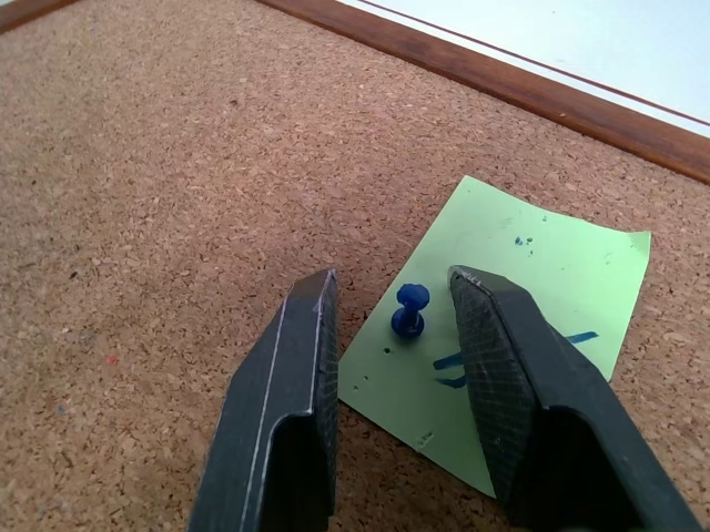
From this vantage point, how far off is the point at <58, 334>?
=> Estimated at 3.9 in.
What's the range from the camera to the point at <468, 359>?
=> It's about 3.4 in away.
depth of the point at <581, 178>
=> Roughly 4.8 in from the viewpoint.
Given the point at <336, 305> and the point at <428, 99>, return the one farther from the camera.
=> The point at <428, 99> is further away.
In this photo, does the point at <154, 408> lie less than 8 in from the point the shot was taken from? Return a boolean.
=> True
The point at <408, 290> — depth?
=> Approximately 3.7 in.
